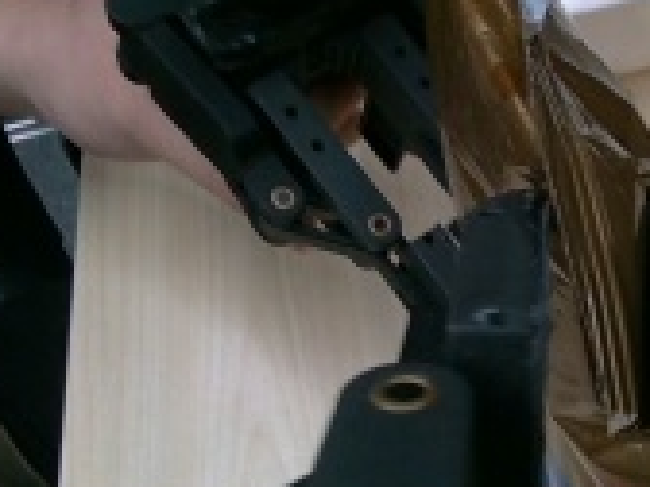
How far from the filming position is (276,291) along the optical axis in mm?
321

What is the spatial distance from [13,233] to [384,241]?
17.85 inches

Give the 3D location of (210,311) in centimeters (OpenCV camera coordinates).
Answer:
(-4.0, 2.4, 32.6)

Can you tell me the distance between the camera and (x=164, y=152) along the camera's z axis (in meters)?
0.27

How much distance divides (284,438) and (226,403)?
0.087ft

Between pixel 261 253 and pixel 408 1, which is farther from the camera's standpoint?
pixel 261 253

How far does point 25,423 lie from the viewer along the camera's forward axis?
417 millimetres

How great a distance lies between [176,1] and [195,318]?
147mm

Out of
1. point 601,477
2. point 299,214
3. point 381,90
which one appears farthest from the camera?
point 381,90

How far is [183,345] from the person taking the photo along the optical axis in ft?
1.06

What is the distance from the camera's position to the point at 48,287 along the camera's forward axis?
1.548 feet

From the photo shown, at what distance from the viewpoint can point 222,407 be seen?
0.30m

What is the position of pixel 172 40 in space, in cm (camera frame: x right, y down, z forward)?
(-3.5, -4.8, 20.8)

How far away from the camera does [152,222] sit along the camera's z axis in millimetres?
360

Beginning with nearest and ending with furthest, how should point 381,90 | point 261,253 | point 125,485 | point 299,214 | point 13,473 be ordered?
point 299,214 < point 381,90 < point 125,485 < point 261,253 < point 13,473

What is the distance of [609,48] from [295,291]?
0.15 m

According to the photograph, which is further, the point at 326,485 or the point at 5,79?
the point at 5,79

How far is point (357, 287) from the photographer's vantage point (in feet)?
1.02

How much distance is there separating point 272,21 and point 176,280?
0.15 m

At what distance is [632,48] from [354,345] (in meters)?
0.15

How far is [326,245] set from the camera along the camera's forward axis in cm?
20.4

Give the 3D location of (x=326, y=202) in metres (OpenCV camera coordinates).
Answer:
(0.001, -0.010, 0.202)
